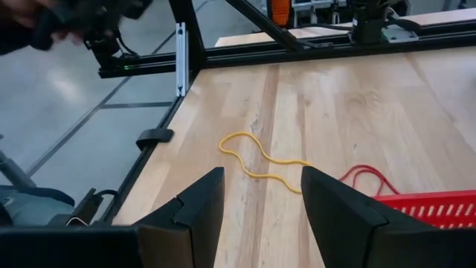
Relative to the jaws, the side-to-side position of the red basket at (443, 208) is 15.5 centimetres right.
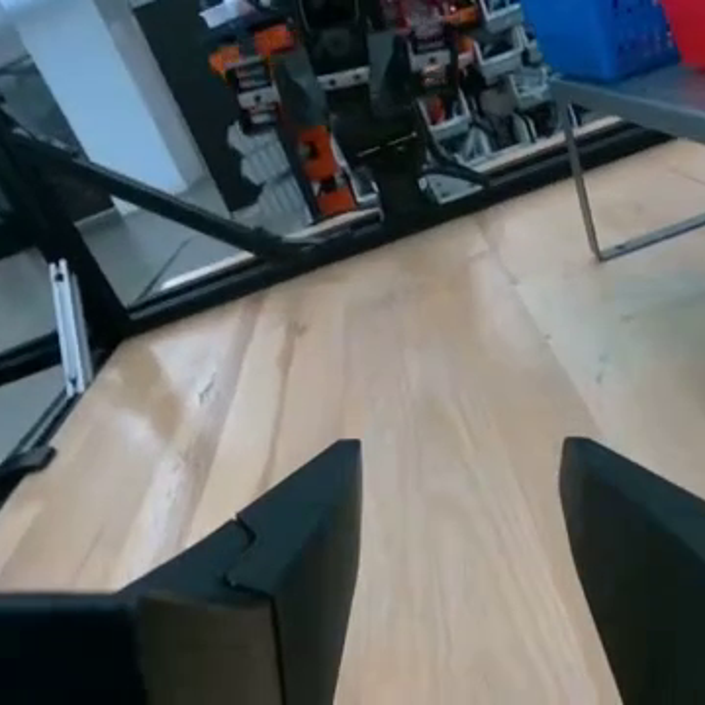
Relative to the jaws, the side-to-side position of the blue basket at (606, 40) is 9.8 centimetres right.
